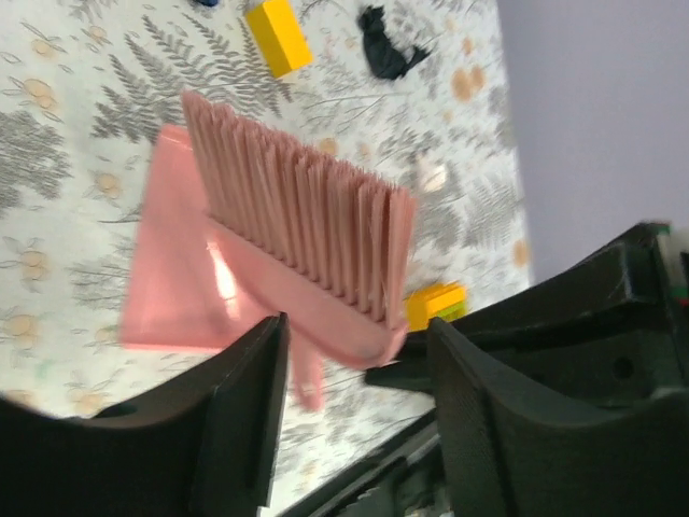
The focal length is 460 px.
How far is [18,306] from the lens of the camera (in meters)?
0.257

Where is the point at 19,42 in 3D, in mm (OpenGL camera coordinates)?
(-179, 119, -261)

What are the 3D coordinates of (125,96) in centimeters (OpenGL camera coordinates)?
(-13.8, 10.2, -29.6)

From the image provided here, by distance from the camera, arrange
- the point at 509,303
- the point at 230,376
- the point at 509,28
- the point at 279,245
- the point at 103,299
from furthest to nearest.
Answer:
the point at 509,28, the point at 103,299, the point at 279,245, the point at 509,303, the point at 230,376

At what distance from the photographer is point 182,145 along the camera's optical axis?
318 millimetres

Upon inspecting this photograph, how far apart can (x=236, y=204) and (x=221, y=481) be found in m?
0.147

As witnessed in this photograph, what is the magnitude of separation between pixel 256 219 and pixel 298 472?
25.8cm

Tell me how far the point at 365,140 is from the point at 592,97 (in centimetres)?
37.0

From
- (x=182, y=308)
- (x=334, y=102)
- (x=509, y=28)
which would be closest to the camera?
(x=182, y=308)

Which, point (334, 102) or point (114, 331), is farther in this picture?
point (334, 102)

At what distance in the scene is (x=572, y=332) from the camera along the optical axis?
6.25 inches

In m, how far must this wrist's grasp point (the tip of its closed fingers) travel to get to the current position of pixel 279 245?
0.065

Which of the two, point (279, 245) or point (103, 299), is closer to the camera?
point (279, 245)

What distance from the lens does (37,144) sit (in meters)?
0.265

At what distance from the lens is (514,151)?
24.64 inches

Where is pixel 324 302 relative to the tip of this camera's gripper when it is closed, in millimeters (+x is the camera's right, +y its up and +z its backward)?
(-12, 2, -49)

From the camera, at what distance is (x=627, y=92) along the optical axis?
0.577 metres

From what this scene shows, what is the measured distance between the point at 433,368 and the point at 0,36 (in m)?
0.289

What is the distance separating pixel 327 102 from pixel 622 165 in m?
0.430

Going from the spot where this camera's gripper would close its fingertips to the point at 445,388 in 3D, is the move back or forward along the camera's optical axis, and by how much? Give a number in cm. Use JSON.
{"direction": "back", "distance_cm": 4.1}

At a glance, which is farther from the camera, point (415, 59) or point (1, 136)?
point (415, 59)

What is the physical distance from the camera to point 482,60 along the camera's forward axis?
1.894 feet

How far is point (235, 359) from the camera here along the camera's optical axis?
0.340 feet

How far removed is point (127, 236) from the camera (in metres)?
0.295

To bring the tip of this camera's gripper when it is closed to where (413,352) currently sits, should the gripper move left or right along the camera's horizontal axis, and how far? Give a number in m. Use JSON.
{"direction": "right", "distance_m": 0.026}

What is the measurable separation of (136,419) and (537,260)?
679 mm

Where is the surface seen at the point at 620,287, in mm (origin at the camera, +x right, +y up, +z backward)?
(88, -9, -143)
